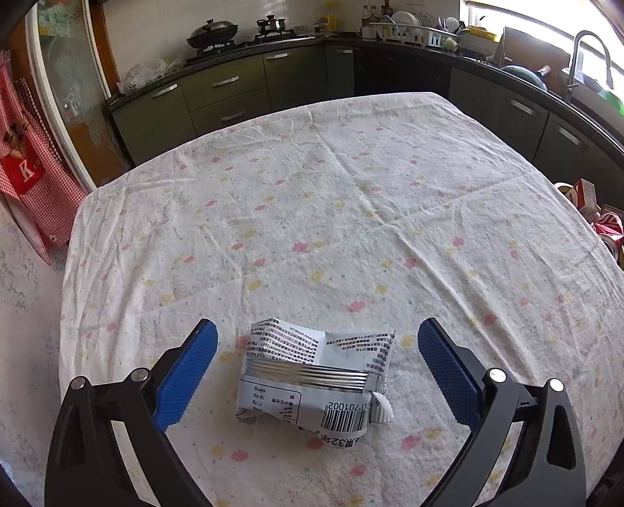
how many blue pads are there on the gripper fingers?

two

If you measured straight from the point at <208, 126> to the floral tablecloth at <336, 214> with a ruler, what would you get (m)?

1.336 meters

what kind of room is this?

a kitchen

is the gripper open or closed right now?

it's open

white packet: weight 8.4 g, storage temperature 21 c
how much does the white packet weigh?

the white packet weighs 8.4 g.

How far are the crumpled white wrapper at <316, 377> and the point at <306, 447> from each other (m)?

0.046 meters

